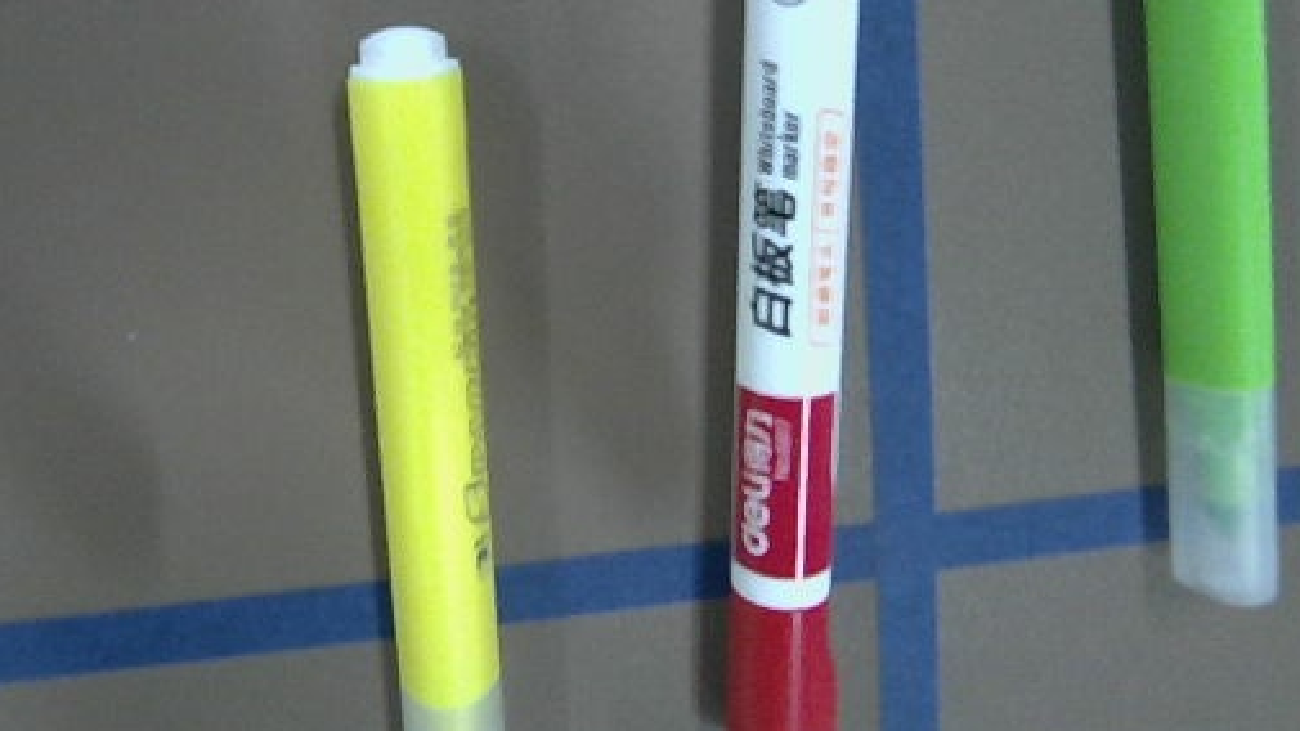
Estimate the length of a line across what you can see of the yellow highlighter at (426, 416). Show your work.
Real size ≈ 1.6 cm
Edges: (375, 420), (483, 413)
Size in the image = √((483 − 375)² + (420 − 413)²) = 108 px
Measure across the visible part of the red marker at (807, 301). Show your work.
Real size ≈ 1.5 cm
Edges: (740, 300), (846, 303)
Size in the image = √((846 − 740)² + (303 − 300)²) = 106 px
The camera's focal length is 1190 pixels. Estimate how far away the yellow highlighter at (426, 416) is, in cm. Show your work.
Distance from the camera = focal length × real size / size in the image = 1190 × 1.6 / 108 = 17.6 cm
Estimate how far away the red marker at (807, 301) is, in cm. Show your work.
Distance from the camera = focal length × real size / size in the image = 1190 × 1.5 / 106 = 16.8 cm
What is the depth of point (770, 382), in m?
0.172
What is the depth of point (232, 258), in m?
0.178
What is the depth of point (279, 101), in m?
0.174
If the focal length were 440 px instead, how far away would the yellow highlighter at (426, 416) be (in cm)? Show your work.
Distance from the camera = focal length × real size / size in the image = 440 × 1.6 / 108 = 6.5 cm
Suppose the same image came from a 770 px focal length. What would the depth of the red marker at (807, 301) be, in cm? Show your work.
Distance from the camera = focal length × real size / size in the image = 770 × 1.5 / 106 = 10.9 cm
